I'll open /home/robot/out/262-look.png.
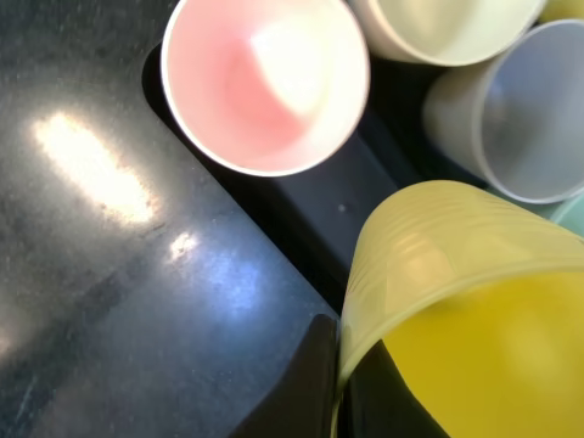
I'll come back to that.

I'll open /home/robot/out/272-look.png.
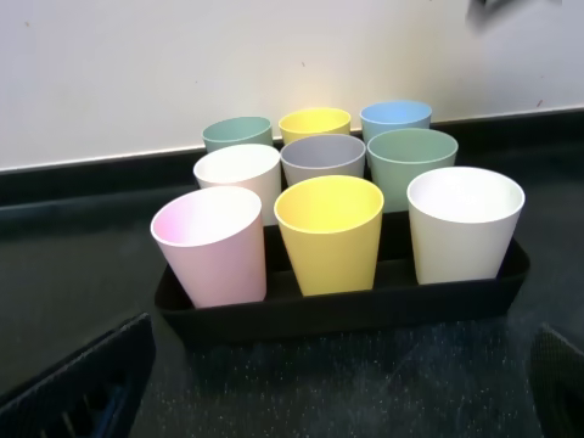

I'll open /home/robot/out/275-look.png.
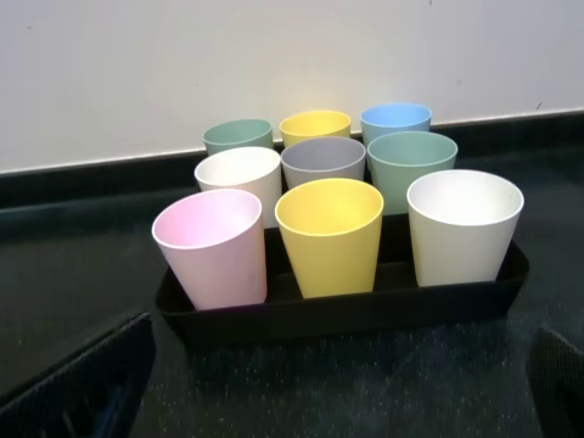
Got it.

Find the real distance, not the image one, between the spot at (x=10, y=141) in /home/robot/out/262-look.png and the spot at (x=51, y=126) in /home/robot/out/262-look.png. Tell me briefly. Somewhere around 23 mm.
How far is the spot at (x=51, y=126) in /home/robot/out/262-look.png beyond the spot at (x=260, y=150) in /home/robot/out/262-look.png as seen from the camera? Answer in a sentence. The spot at (x=51, y=126) in /home/robot/out/262-look.png is 60 mm farther back.
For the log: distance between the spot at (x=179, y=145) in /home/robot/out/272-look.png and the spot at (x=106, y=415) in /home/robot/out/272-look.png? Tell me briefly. Somewhere around 437 mm.
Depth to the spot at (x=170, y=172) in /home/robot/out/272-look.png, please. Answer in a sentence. I'd estimate 507 mm.
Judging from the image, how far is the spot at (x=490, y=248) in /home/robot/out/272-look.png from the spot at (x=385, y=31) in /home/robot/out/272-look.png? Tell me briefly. Straight line: 292 mm.
